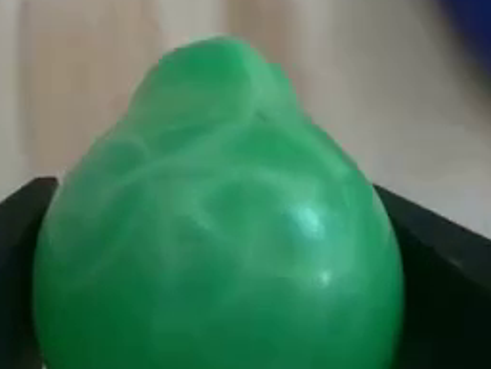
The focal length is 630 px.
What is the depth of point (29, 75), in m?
0.18
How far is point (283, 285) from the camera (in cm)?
6.9
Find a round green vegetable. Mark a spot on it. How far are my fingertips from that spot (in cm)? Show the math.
Where the fingertips would meet: pixel (216, 206), depth ≈ 10.9 cm
Round green vegetable: pixel (220, 299), depth ≈ 6.9 cm
Ahead = object depth - fingertip depth = 6.9 - 10.9 = -4.0 cm
Right of the fingertips ≈ -0.3 cm
Down from the fingertips ≈ 0.3 cm
Distance = sqrt(ahead^2 + right^2 + down^2) = sqrt((-4.0)^2 + (-0.3)^2 + 0.3^2) = 4.0 cm
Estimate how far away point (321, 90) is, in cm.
18.9
